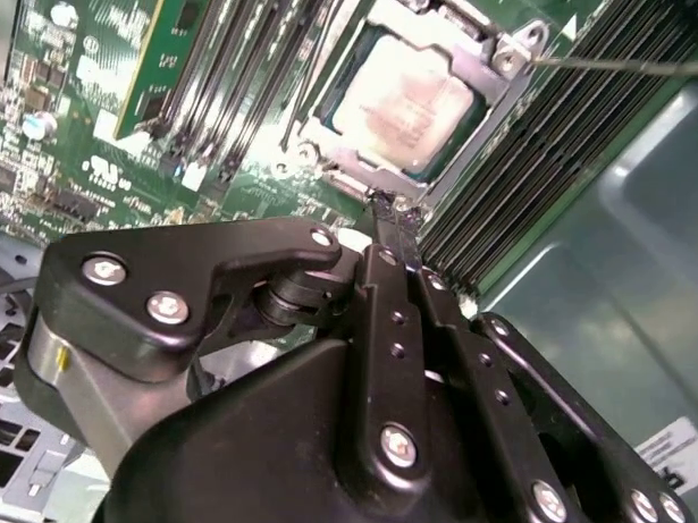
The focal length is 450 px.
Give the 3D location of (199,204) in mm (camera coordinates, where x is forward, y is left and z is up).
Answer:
(200, 67, 25)

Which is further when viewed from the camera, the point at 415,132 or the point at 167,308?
the point at 415,132

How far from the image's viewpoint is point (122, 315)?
65 millimetres

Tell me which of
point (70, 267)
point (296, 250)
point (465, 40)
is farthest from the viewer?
point (465, 40)

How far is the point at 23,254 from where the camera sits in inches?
8.94

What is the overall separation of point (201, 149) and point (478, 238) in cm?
12.7

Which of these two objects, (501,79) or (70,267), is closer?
(70,267)

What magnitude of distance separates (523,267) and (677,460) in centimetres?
10.5

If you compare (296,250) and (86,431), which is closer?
(86,431)

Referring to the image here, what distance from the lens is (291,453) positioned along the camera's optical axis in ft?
0.20

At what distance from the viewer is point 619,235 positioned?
0.17 meters

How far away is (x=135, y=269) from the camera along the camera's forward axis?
0.243 feet

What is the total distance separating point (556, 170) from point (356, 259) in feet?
0.37

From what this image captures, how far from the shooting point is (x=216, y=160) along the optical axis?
17.9 centimetres

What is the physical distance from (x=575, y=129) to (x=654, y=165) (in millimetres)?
33

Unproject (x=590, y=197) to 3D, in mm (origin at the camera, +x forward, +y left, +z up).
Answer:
(195, -105, 28)

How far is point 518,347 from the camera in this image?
0.376ft

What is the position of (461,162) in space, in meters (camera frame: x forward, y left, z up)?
(0.188, -0.047, 0.041)

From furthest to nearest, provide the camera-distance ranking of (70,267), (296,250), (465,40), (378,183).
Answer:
(378,183) → (465,40) → (296,250) → (70,267)

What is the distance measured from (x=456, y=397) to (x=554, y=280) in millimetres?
126

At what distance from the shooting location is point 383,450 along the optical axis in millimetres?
61

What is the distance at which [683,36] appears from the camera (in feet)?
0.53

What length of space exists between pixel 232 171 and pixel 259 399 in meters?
0.13
